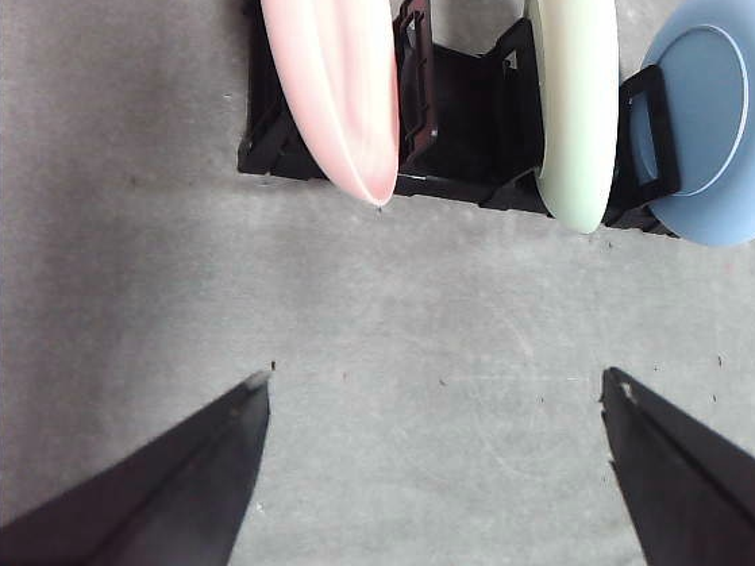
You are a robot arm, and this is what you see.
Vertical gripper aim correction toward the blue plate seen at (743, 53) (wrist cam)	up
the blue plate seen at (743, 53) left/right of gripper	right
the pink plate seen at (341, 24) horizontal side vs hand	left
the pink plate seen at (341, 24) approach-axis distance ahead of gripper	0.256 m
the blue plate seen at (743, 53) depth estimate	0.389 m
